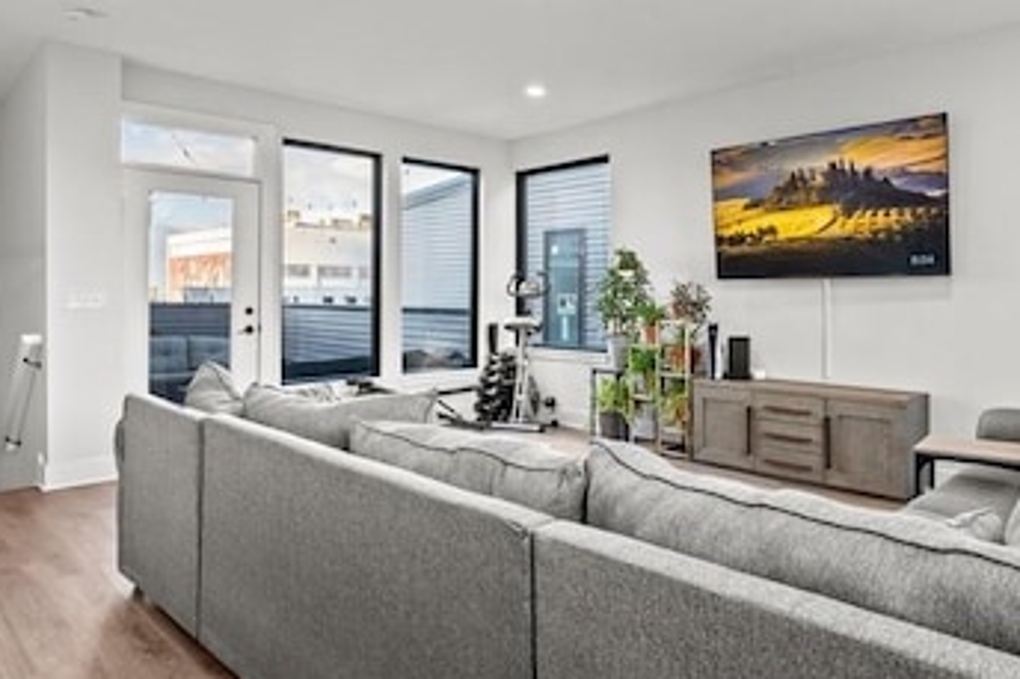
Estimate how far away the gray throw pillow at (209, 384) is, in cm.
291.2
